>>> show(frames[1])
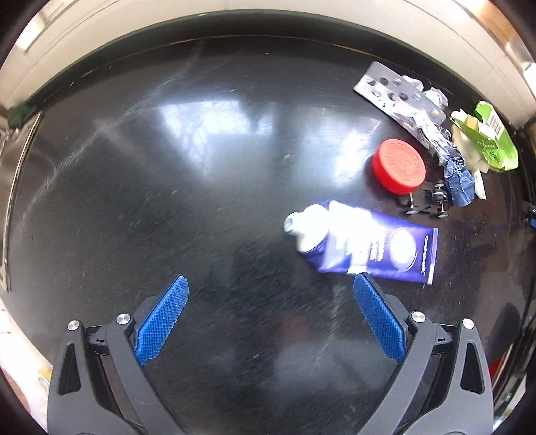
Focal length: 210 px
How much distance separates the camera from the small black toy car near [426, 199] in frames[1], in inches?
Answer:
about 7.5 inches
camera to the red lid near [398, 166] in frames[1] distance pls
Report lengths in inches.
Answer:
about 6.9 inches
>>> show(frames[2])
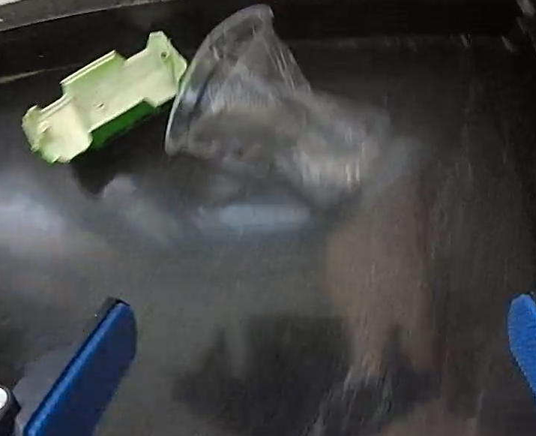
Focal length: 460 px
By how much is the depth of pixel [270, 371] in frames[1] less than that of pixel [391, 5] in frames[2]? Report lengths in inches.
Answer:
2.4 inches
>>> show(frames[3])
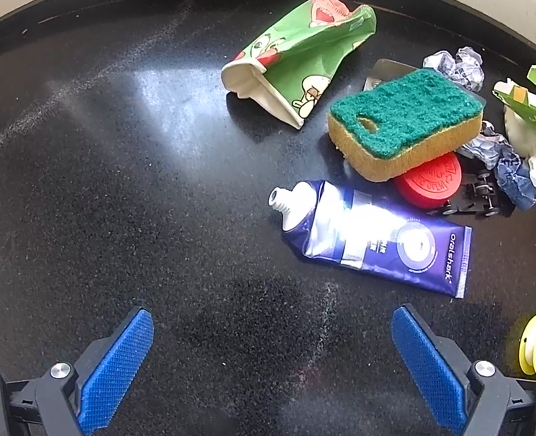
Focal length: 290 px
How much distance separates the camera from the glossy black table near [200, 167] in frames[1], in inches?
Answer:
about 7.5 inches
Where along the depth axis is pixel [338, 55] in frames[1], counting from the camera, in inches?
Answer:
about 8.8 inches
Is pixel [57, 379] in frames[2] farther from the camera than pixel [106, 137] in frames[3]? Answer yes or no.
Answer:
no
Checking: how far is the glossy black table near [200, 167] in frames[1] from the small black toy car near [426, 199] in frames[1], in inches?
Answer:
about 9.9 inches
